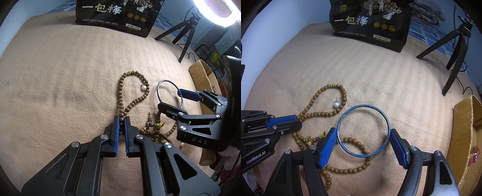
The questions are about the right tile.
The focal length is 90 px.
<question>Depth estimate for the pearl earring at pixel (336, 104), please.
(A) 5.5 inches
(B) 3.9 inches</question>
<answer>A</answer>
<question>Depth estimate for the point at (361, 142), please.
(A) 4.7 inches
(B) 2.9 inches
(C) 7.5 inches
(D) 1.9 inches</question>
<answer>A</answer>
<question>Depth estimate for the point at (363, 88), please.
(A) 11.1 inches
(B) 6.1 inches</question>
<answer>B</answer>
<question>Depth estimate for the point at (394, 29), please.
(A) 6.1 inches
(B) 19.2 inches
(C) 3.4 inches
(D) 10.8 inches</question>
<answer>A</answer>
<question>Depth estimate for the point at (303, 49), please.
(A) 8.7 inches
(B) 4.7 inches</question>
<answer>A</answer>
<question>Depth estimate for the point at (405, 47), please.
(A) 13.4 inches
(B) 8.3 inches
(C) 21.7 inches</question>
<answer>B</answer>
